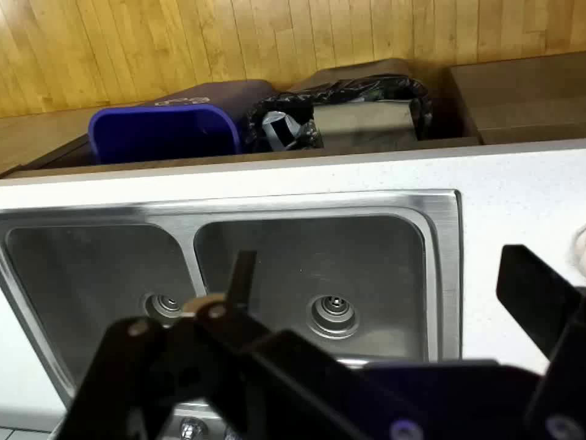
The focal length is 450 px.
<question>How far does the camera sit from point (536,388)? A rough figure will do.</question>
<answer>8 cm</answer>
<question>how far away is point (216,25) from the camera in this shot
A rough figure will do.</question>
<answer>124 cm</answer>
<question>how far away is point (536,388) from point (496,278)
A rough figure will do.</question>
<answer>57 cm</answer>
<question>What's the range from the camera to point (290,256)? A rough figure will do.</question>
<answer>68 cm</answer>
